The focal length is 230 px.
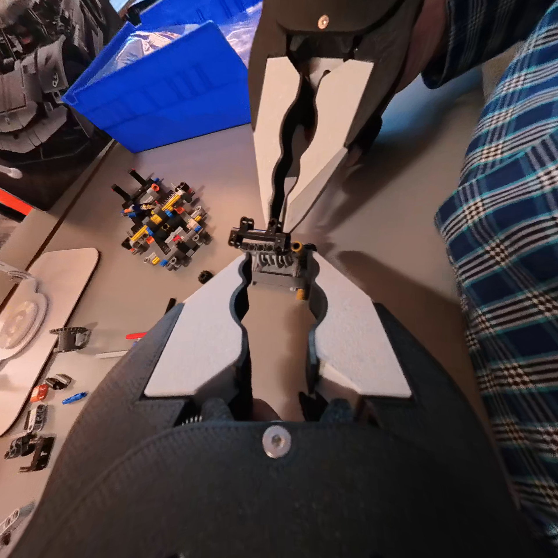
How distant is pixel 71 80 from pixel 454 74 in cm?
59.4

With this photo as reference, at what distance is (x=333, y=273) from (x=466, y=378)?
0.308 feet

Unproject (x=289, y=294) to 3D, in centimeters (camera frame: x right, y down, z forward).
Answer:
(0.8, 1.3, 18.5)

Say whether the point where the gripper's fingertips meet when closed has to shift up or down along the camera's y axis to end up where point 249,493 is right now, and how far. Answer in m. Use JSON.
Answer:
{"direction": "down", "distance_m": 0.054}

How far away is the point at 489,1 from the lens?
0.475ft

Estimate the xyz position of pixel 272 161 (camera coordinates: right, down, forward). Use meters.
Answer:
(-0.004, -0.074, 0.148)

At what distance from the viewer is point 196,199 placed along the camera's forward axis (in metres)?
0.288

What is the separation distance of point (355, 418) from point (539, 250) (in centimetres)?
7.6

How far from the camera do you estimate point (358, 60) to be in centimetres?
12.2

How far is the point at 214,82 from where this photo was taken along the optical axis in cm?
26.8

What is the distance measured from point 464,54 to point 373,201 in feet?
0.374

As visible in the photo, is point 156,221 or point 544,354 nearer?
point 544,354

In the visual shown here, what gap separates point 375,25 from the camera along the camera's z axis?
0.115 meters

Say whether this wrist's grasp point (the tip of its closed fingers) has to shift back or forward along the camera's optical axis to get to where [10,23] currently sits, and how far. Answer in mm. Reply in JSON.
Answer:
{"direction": "forward", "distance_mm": 200}

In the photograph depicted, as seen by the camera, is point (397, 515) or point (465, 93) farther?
point (465, 93)

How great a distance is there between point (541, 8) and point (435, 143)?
8.7cm

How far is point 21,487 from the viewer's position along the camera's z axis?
7.97 inches

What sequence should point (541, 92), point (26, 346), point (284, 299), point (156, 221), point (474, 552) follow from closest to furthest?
point (474, 552), point (541, 92), point (284, 299), point (156, 221), point (26, 346)

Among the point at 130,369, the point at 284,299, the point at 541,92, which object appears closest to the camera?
the point at 130,369

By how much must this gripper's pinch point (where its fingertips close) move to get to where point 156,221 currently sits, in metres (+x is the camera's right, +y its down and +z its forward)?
(-0.133, -0.047, 0.102)

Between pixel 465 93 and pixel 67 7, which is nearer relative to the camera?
pixel 465 93

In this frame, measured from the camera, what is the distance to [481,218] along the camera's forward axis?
0.089 m

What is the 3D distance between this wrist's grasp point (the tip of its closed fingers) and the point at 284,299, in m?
0.046

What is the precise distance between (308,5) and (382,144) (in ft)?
0.397

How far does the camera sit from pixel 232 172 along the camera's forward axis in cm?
28.3

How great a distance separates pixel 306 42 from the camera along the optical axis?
0.133m

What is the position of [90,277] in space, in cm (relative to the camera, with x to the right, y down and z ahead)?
(-24.4, -0.1, 30.2)
